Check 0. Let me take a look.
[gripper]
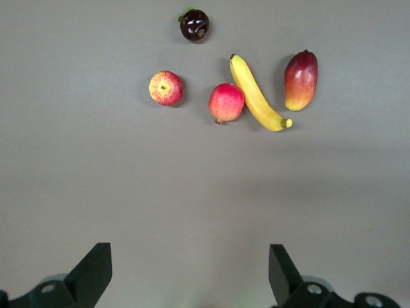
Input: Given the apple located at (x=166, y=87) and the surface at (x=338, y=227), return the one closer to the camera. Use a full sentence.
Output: Measured from the camera, the closer of the apple located at (x=166, y=87) and the surface at (x=338, y=227) is the apple located at (x=166, y=87).
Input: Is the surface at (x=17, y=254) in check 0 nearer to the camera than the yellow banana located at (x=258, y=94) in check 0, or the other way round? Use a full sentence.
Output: The nearer to the camera, of the yellow banana located at (x=258, y=94) in check 0 and the surface at (x=17, y=254) in check 0, is the yellow banana located at (x=258, y=94) in check 0.
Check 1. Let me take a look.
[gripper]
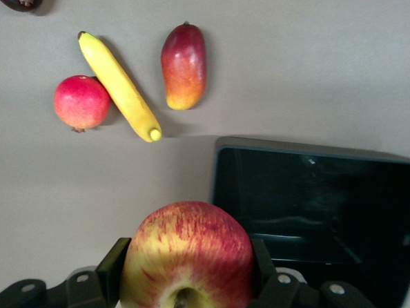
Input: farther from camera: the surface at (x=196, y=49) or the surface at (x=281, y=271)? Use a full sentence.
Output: When the surface at (x=196, y=49) and the surface at (x=281, y=271) are compared by camera distance, the farther is the surface at (x=196, y=49).
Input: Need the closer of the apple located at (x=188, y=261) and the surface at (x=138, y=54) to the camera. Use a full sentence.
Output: In the depth comparison of the apple located at (x=188, y=261) and the surface at (x=138, y=54), the closer one is the apple located at (x=188, y=261).
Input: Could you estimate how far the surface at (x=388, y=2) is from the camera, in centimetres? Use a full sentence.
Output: The distance between the lens and the surface at (x=388, y=2) is 39.7 cm.
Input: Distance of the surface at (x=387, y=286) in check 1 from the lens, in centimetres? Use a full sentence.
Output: The z-distance from the camera to the surface at (x=387, y=286) in check 1 is 42.2 cm.
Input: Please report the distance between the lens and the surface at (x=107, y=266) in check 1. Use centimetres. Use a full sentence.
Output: Looking through the camera, the surface at (x=107, y=266) in check 1 is about 12.2 cm away.
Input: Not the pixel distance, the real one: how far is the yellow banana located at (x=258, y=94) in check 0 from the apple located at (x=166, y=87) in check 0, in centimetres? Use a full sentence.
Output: A string stretched from the yellow banana located at (x=258, y=94) in check 0 to the apple located at (x=166, y=87) in check 0 would measure 19.4 cm.
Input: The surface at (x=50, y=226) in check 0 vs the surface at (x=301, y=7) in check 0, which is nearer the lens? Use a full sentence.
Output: Weighing the surface at (x=50, y=226) in check 0 against the surface at (x=301, y=7) in check 0 for camera distance, the nearer is the surface at (x=301, y=7) in check 0.
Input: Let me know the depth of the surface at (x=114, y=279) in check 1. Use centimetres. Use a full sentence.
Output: The scene depth at the surface at (x=114, y=279) in check 1 is 12.7 cm.
